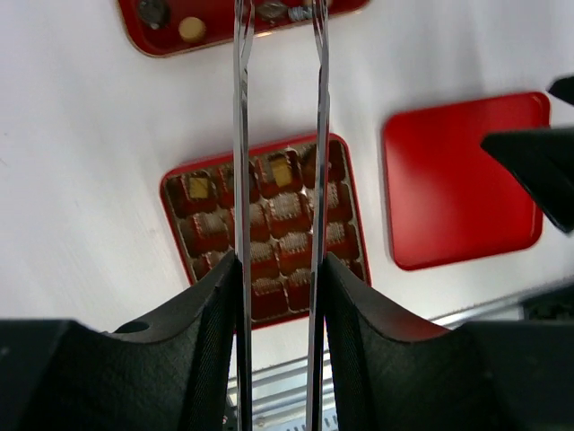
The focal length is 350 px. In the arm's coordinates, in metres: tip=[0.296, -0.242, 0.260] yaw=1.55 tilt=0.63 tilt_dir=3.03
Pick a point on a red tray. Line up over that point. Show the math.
Red tray: at (459, 208)
Going straight down, the gripper lands at: (266, 183)
Gap right in the picture ≈ 0.227 m
Gap up in the picture ≈ -0.035 m
Picture right, in the arm's axes = (cos(yaw), sin(yaw)) = (cos(1.55), sin(1.55)) = (0.021, 1.000)
Picture up, in the arm's axes = (-sin(yaw), cos(yaw)) = (-1.000, 0.021)
Move = gap right · picture right + gap up · picture up = 0.227 · (0.021, 1.000) + (-0.035) · (-1.000, 0.021) = (0.040, 0.226) m
New position = tip + move = (0.296, -0.242) + (0.040, 0.226) = (0.336, -0.016) m
Length of the move = √(0.040² + 0.226²) = 0.230 m
Lined up to begin with (within 0.02 m)? 0.230 ≥ 0.02, so no
